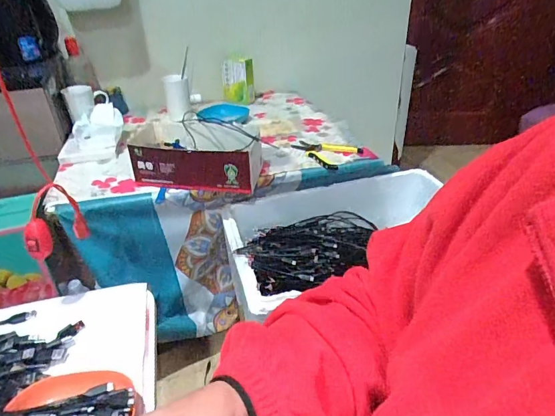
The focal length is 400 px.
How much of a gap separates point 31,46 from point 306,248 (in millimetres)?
804

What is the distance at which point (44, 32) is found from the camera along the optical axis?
963mm

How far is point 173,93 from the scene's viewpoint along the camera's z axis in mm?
1095

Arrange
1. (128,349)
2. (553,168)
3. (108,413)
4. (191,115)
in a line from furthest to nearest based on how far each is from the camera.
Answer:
(191,115) → (128,349) → (108,413) → (553,168)

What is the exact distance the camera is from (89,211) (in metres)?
0.759

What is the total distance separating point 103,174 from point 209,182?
0.246m

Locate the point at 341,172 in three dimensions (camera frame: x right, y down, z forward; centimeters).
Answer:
(14.7, -8.1, 91.5)

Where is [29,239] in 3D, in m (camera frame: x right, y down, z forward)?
(-0.320, 0.040, 0.510)

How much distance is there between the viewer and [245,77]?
118.4 cm

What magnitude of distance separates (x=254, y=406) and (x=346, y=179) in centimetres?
72.6

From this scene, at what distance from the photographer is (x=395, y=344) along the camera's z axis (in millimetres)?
304

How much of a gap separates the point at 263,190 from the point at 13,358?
53.9 centimetres

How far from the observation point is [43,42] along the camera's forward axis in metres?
0.981

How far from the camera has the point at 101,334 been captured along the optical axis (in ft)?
1.742

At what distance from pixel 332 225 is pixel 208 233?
289mm

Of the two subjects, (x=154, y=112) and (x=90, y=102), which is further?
(x=154, y=112)

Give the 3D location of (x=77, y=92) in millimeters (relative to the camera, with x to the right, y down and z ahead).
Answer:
(-516, -298, 1021)

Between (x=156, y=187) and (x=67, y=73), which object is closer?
(x=156, y=187)

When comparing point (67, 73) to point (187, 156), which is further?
point (67, 73)

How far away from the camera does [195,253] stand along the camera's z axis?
36.58 inches

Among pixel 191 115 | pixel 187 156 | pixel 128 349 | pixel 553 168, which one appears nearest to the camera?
pixel 553 168

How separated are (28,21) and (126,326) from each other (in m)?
0.789

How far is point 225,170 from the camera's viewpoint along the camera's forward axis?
2.529 ft
